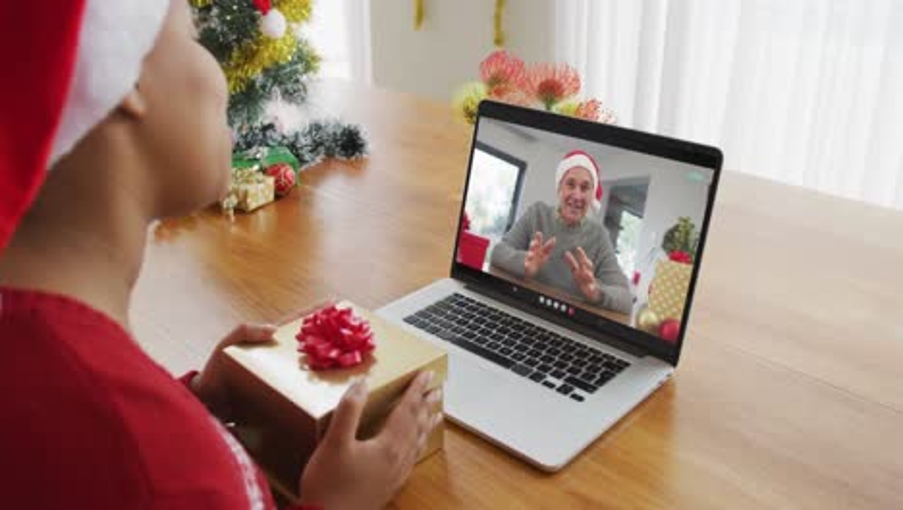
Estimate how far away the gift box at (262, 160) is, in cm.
147.2
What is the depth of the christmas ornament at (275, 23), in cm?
136.5
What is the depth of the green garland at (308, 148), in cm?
162.9
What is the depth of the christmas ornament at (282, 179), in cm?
144.6
